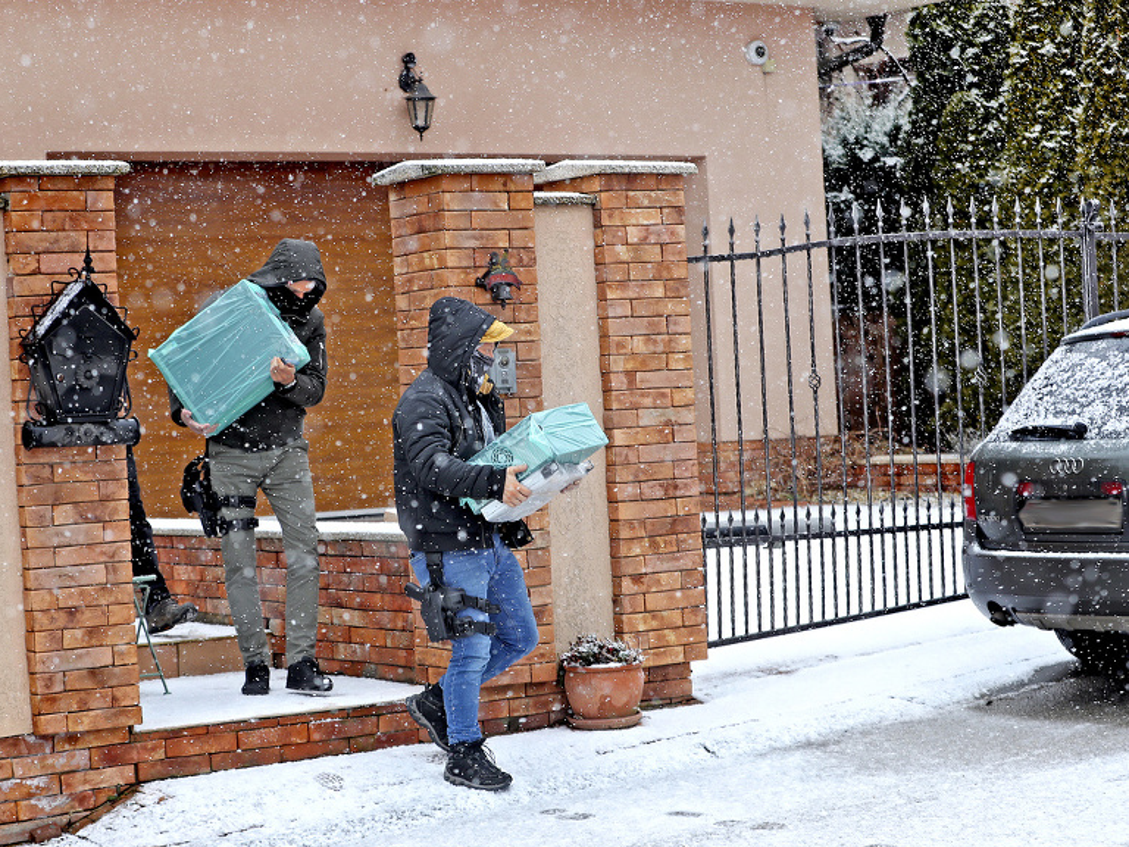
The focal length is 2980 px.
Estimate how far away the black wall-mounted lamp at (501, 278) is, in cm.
1287.5
